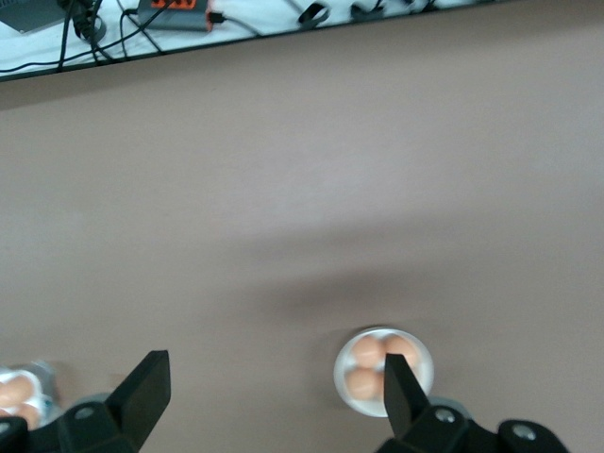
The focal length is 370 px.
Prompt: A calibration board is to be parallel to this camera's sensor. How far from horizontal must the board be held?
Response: Roughly 5 degrees

